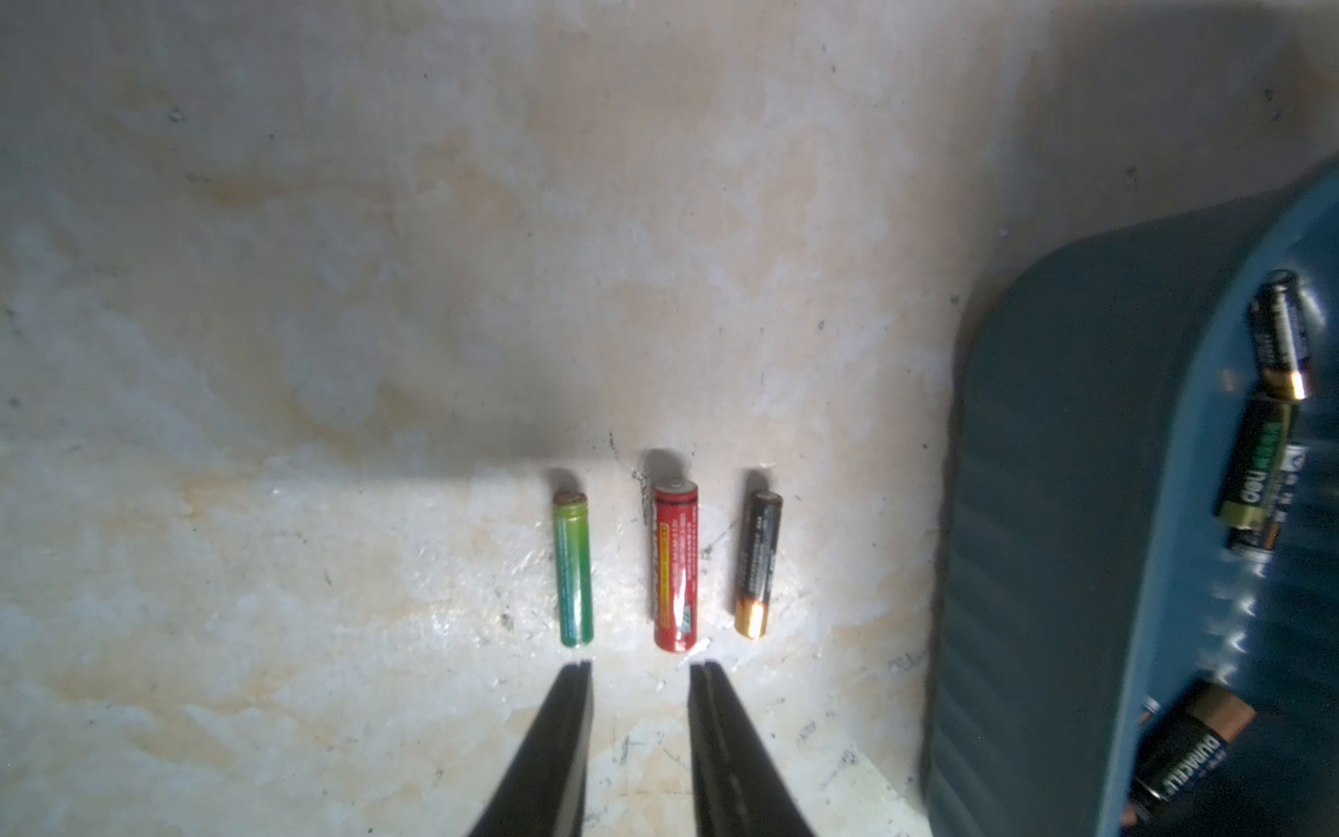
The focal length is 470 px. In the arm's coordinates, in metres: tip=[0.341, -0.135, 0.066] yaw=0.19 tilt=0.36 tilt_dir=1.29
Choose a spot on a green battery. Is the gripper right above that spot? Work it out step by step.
Green battery: at (572, 572)
Where the gripper would land: (625, 566)
Offset right in the image ≈ -0.016 m
Offset up in the image ≈ 0.003 m
Image right, in the arm's axes = (cos(yaw), sin(yaw)) = (cos(0.19), sin(0.19)) = (0.982, 0.189)
Image up, in the arm's axes = (-sin(yaw), cos(yaw)) = (-0.189, 0.982)
Move = offset right × image right + offset up × image up = -0.016 × (0.982, 0.189) + 0.003 × (-0.189, 0.982) = (-0.016, 0.000) m
Target = tip + move = (0.341, -0.135) + (-0.016, 0.000) = (0.325, -0.135) m
Distance to move = √((-0.016)² + 0.000²) = 0.016 m
Lined up (within 0.02 m)? 0.016 < 0.02, so yes
